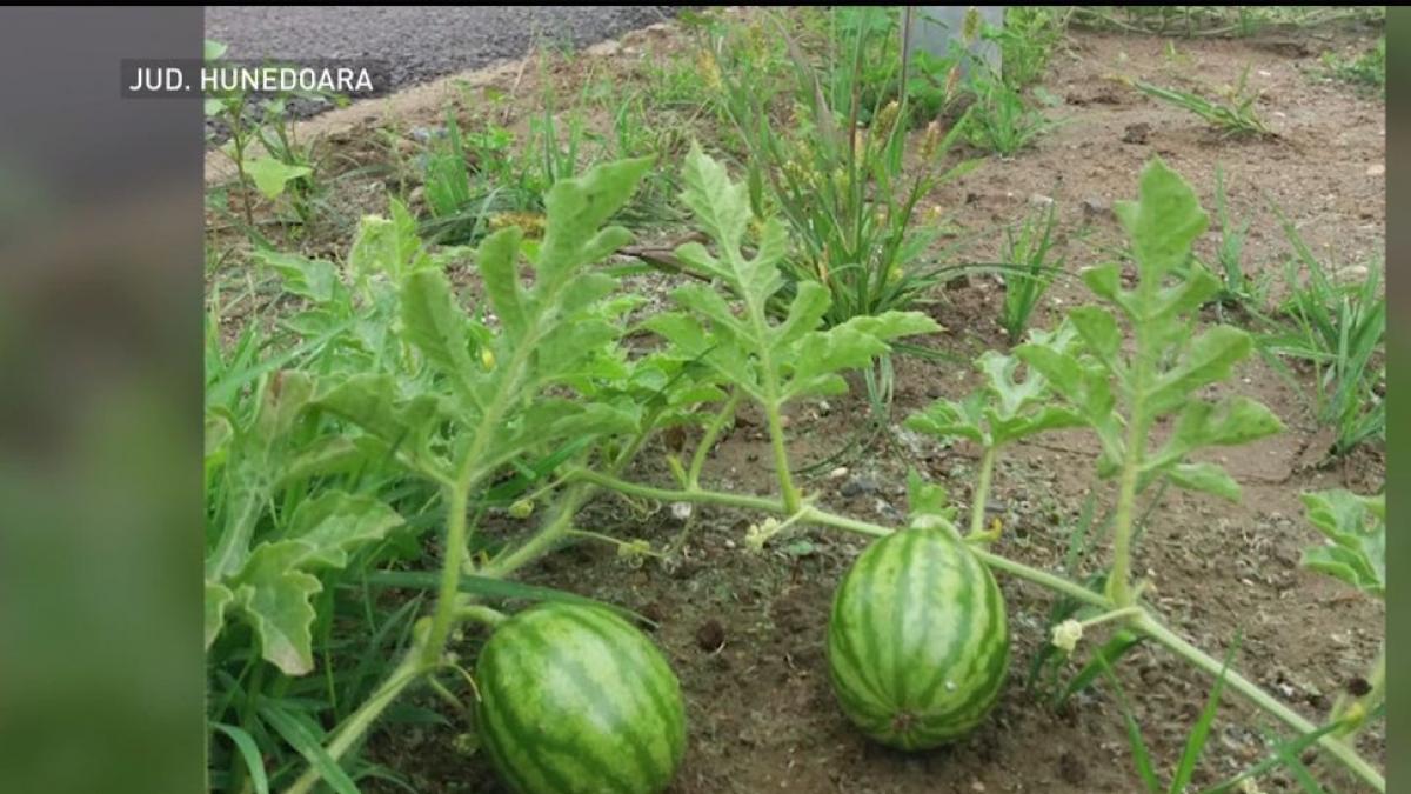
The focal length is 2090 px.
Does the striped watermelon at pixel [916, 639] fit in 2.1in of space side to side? No.
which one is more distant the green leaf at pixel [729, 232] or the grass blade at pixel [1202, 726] It would be the green leaf.
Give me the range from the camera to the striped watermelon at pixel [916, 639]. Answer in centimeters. Around 117.6cm.
